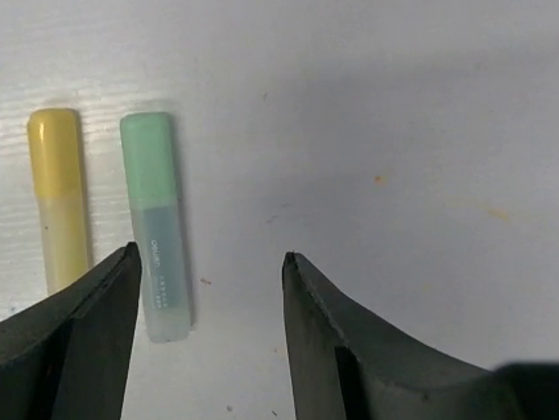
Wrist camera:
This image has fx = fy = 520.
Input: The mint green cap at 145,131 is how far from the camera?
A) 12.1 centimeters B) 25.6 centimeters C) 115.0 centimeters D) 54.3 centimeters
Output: B)
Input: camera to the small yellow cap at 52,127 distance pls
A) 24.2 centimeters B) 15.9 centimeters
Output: A)
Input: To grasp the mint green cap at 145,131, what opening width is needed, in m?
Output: 0.024 meters.
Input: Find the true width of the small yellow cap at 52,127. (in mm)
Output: 23 millimeters.
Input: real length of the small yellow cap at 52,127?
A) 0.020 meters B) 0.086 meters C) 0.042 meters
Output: C)
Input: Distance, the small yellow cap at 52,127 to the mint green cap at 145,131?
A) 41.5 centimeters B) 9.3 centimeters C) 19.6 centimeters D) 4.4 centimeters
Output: D)
